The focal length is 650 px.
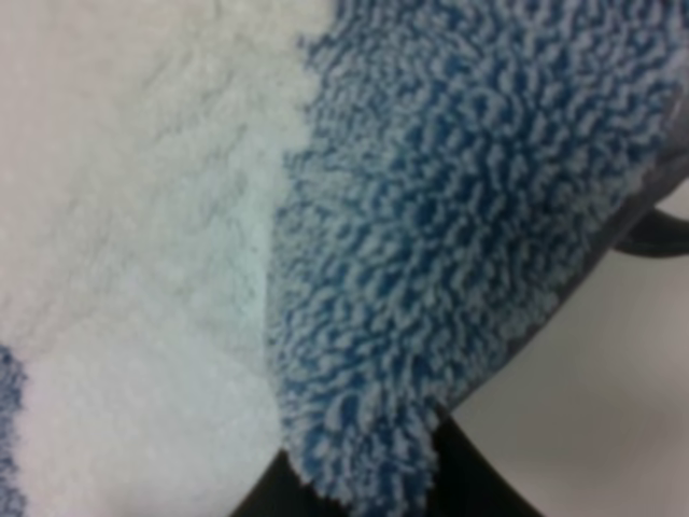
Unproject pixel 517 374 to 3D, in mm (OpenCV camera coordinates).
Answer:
(70, 47, 272)

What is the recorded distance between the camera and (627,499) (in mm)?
311

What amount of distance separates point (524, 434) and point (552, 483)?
33 millimetres

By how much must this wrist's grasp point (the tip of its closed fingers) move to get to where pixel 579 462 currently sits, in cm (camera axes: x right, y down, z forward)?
(10.2, 6.1, 17.6)

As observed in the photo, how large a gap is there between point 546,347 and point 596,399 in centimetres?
3.9

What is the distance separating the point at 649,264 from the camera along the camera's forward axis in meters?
0.266

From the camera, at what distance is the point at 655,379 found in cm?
28.8

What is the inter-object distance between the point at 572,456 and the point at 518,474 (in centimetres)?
2.6

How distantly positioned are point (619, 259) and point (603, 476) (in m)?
0.108

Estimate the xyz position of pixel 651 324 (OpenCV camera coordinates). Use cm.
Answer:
(12.7, 2.7, 27.6)

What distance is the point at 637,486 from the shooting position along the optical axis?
1.016 feet

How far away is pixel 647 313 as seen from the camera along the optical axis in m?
0.274

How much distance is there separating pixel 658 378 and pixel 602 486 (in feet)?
0.190

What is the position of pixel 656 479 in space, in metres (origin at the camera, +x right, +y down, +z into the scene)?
(0.145, 0.103, 0.311)

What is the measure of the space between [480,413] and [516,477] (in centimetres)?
4.1

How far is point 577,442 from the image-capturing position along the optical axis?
292mm

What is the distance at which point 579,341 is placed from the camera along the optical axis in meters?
0.272

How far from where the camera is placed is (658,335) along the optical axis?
0.916 ft

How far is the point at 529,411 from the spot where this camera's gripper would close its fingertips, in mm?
180

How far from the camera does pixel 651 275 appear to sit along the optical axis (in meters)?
0.267
